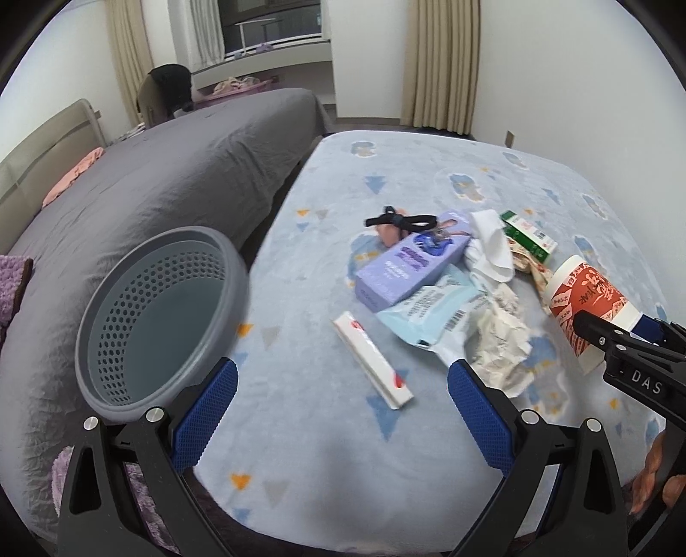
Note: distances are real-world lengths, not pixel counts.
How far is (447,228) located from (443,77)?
1811 mm

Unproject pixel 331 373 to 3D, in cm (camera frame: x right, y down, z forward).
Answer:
(-1.0, 6.7, 19.8)

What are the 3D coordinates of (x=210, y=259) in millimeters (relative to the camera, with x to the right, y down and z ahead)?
(-184, -39, 329)

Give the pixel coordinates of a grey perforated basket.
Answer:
(158,312)

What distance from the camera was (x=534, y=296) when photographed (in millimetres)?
229

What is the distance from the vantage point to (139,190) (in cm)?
41.9

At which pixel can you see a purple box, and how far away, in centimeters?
(407, 265), 22.2 centimeters

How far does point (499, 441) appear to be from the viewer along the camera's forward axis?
60mm

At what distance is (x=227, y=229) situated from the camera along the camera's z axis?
0.60 m

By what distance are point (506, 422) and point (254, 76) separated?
283.8 cm

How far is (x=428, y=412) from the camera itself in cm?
17.3

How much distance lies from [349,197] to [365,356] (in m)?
0.23

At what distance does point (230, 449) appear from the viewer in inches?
6.23

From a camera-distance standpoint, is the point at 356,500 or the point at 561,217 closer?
the point at 356,500

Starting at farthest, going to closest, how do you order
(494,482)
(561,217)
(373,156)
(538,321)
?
(373,156)
(561,217)
(538,321)
(494,482)

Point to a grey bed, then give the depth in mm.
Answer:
(172, 171), 457 mm

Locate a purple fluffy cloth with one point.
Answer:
[13,278]

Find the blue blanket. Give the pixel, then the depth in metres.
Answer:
(429, 179), 0.374 metres

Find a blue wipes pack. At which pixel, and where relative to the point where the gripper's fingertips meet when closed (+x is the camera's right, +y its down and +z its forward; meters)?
(433, 312), offset (0.064, -0.016, 0.049)

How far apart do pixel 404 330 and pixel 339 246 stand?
0.14 metres

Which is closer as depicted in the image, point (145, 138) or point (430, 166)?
point (430, 166)

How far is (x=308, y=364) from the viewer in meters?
0.20

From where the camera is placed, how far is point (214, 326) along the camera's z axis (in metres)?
0.20
